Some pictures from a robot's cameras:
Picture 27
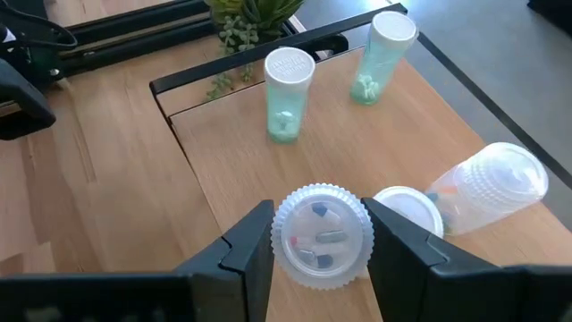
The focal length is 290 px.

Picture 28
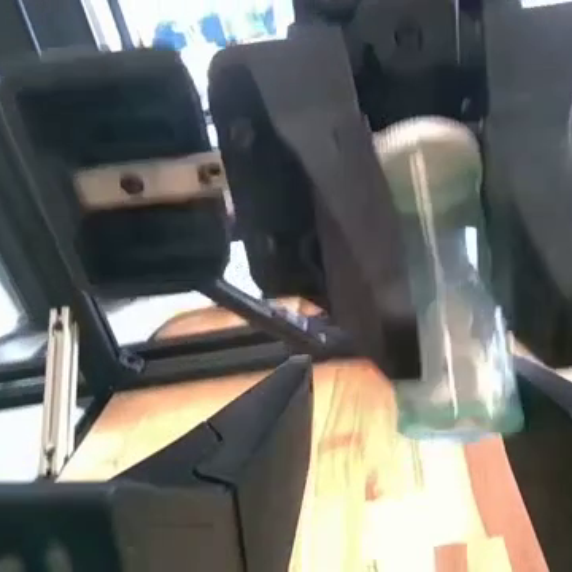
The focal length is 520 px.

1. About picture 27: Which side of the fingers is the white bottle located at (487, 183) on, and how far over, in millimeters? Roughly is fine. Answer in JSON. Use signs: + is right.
{"right_mm": 80}
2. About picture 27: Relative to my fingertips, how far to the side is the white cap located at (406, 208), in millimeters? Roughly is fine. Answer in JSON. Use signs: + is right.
{"right_mm": 47}
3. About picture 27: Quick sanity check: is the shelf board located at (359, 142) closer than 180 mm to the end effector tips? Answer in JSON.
{"value": true}
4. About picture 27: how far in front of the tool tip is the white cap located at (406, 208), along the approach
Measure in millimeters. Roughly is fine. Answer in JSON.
{"value_mm": 31}
